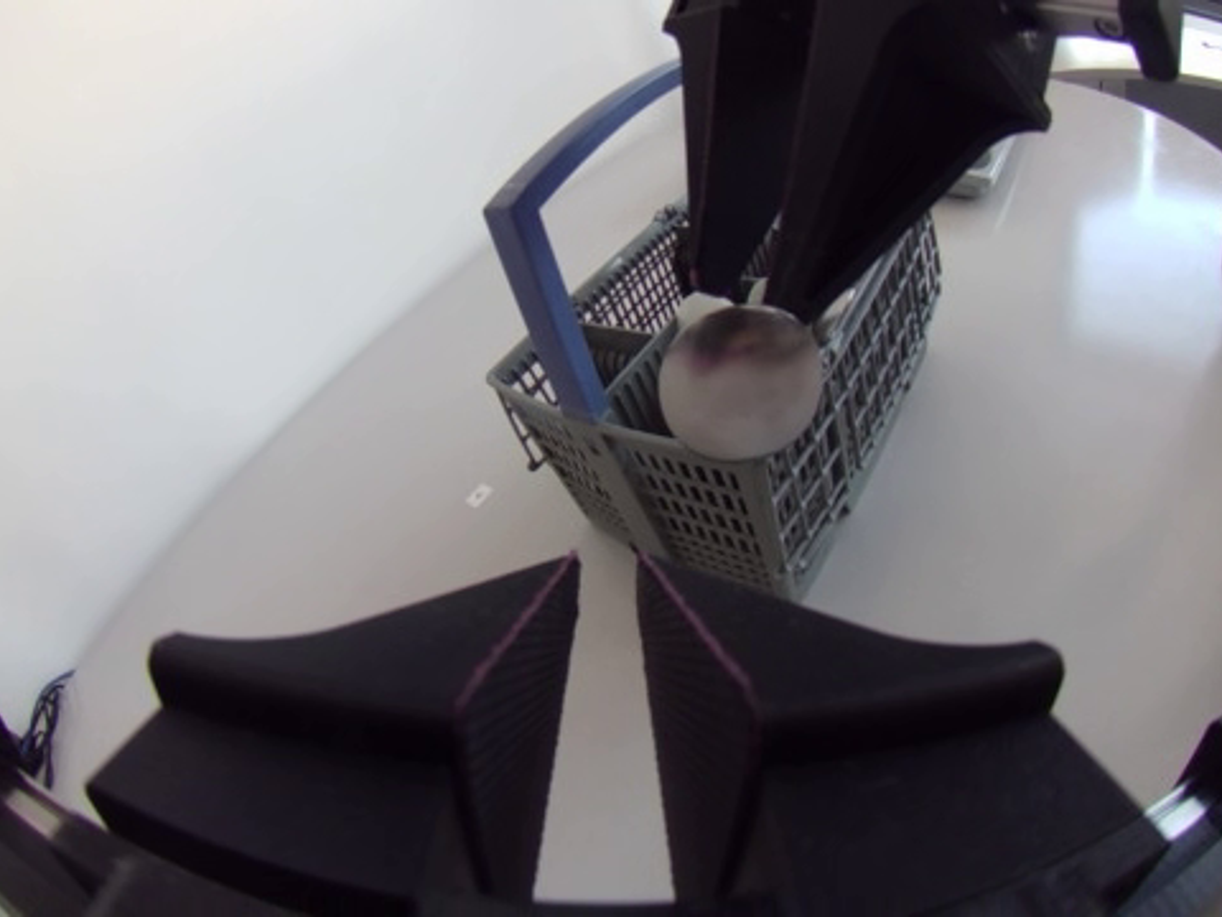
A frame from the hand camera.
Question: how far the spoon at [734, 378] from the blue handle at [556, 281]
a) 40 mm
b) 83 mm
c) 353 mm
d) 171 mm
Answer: b

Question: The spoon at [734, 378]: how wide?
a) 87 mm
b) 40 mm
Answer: b

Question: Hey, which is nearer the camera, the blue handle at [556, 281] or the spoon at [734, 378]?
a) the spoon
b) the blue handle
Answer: a

